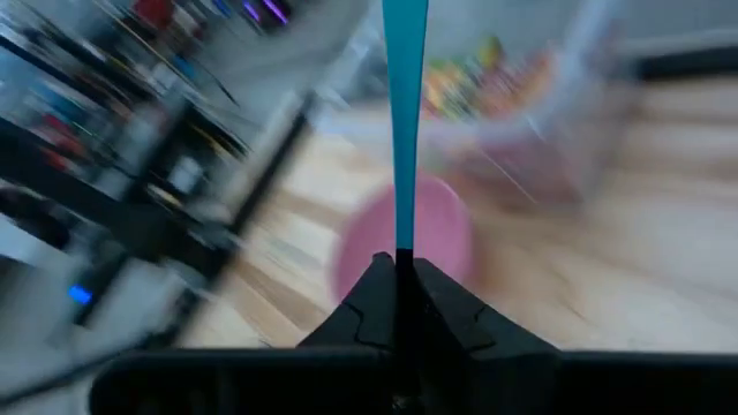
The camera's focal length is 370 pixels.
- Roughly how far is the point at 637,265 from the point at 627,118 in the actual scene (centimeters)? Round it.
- Around 14 centimetres.
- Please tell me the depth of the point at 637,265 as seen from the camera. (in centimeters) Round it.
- Around 27 centimetres.
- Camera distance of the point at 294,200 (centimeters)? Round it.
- Around 65 centimetres.
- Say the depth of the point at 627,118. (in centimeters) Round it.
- Around 33 centimetres.
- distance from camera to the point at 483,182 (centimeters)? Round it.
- Around 36 centimetres.
